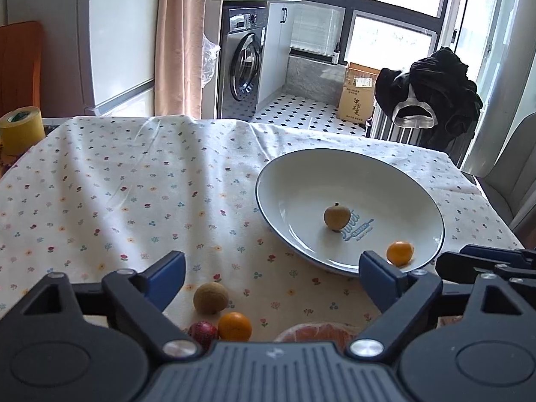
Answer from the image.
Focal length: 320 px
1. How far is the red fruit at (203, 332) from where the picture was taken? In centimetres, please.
20.2 cm
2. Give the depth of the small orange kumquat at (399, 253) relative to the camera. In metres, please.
0.279 m
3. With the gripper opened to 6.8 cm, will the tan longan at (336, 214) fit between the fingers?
yes
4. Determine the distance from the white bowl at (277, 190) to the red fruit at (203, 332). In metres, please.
0.184 m
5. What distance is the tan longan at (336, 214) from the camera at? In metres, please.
0.325 m
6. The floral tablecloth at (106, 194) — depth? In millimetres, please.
332 mm
